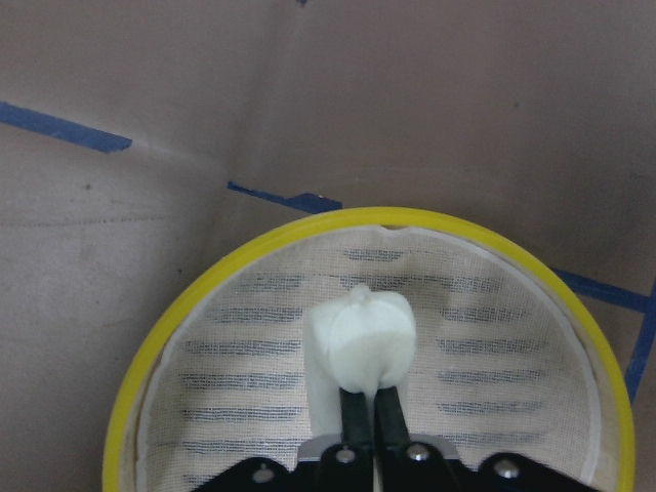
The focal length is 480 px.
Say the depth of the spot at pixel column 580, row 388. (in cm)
20.5 centimeters
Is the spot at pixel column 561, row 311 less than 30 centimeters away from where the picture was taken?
yes
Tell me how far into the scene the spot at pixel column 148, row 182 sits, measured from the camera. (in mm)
238 millimeters
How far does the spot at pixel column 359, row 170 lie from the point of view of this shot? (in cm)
24.8 centimeters
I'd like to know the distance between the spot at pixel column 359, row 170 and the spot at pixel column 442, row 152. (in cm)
4.6 centimeters
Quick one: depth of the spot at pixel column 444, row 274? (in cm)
21.9 centimeters
